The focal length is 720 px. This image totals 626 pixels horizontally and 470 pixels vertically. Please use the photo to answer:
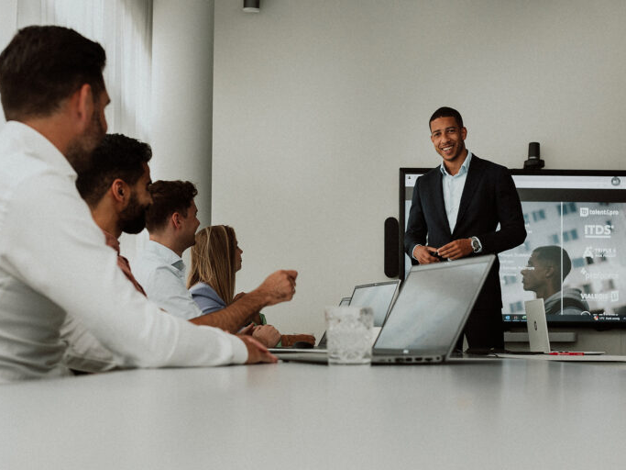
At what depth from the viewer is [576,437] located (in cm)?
56

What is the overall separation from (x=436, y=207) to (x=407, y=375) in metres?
2.65

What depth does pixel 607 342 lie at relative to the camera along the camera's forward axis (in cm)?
502

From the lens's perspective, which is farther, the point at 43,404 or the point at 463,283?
the point at 463,283

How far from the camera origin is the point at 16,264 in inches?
42.7

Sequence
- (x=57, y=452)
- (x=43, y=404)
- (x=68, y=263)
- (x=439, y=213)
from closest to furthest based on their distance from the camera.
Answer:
1. (x=57, y=452)
2. (x=43, y=404)
3. (x=68, y=263)
4. (x=439, y=213)

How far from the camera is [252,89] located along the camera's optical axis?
5.23 metres

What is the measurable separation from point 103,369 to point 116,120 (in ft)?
9.48

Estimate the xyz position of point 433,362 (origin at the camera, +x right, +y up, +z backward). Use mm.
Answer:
(227, -239, -1362)

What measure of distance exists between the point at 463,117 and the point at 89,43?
161 inches

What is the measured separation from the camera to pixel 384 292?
103 inches

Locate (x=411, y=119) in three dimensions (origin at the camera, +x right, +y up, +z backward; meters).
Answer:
(0.71, 0.83, -5.20)

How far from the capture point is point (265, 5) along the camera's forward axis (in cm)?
526

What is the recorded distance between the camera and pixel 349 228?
5.14m

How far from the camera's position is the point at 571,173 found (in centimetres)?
498

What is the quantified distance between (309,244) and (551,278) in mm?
1669

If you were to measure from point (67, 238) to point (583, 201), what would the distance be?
176 inches

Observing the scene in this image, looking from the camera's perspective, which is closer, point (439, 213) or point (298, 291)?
point (439, 213)

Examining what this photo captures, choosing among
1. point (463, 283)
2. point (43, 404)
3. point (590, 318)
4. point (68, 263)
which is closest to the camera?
point (43, 404)

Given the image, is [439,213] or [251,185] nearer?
[439,213]

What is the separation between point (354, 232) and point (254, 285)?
31.5 inches

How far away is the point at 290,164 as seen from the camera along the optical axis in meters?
5.19

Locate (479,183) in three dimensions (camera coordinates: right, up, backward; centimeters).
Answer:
(80, 25, -349)
